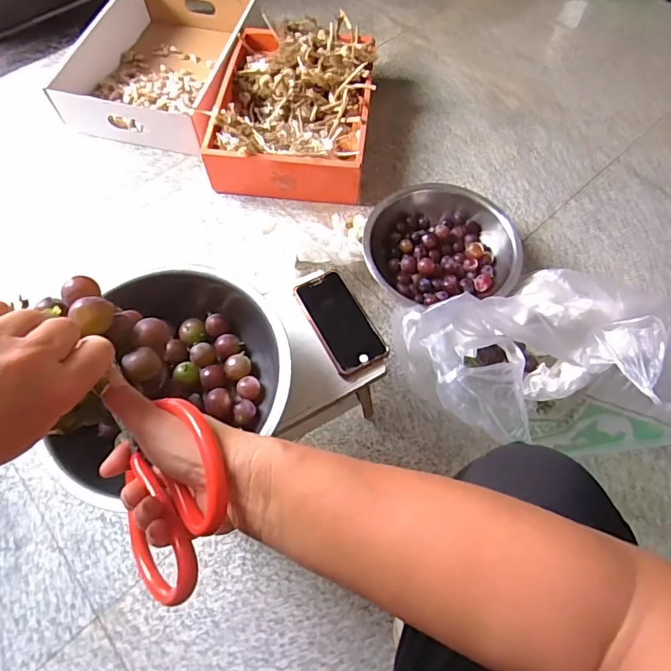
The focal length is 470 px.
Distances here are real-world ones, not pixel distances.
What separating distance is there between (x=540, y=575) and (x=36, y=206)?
1.088m

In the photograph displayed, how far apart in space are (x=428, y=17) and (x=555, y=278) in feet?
2.867

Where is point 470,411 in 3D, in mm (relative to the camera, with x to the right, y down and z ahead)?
(162, 90, 579)

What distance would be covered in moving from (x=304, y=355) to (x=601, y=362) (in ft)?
1.361

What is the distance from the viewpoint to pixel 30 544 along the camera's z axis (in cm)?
68.4

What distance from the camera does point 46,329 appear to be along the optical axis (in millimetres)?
256

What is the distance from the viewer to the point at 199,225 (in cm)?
91.6

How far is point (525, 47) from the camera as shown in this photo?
1180 millimetres

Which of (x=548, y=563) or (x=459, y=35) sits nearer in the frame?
(x=548, y=563)

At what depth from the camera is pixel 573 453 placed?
0.628 metres

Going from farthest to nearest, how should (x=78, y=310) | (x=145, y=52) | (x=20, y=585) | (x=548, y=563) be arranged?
(x=145, y=52)
(x=20, y=585)
(x=78, y=310)
(x=548, y=563)

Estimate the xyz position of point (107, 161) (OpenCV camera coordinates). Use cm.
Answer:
(-48.7, -37.3, 98.6)

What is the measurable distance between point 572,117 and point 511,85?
0.528ft

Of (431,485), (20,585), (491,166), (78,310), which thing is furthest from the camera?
(491,166)

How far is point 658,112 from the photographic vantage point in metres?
1.088

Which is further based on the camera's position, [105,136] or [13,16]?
[13,16]

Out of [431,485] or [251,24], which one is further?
[251,24]

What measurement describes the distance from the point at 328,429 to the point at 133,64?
987 millimetres

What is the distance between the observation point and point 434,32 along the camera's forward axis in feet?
3.799

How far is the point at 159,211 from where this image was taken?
94.0 cm

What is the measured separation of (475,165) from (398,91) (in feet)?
0.932

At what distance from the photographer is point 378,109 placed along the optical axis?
3.538 feet

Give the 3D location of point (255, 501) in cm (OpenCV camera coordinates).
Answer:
(-4.3, 8.8, 26.2)
